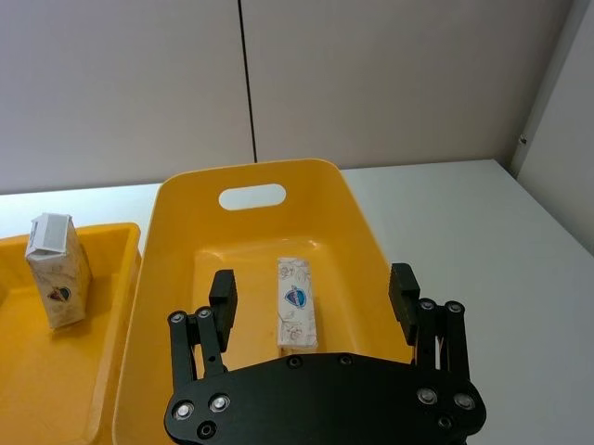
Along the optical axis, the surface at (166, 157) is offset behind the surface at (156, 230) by twenty-four centimetres.
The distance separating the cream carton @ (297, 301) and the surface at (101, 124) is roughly forty-two centimetres.
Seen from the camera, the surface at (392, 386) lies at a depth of eleven centimetres.
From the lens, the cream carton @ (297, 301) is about thirty-three centimetres away.
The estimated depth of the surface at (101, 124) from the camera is fifty-four centimetres.
